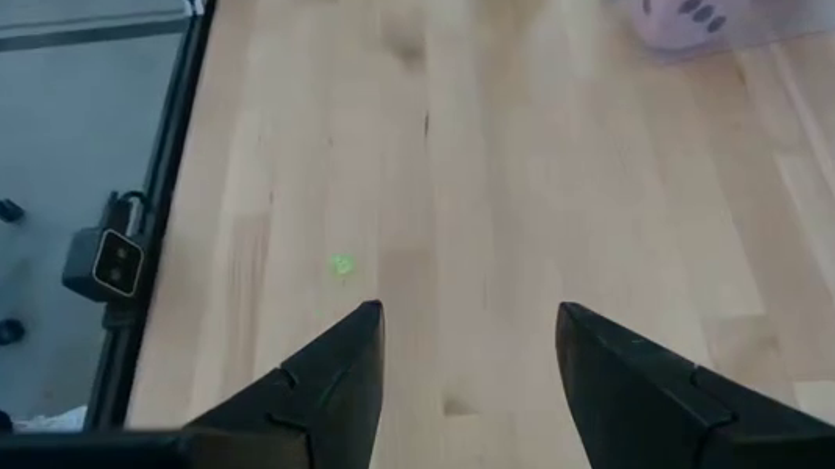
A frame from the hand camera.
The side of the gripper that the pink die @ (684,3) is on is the right.
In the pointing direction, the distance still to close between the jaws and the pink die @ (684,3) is 370 mm.
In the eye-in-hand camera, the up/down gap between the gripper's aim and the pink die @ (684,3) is 91 mm up.
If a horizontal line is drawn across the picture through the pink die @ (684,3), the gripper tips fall below it.
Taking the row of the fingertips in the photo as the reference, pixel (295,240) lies above it.
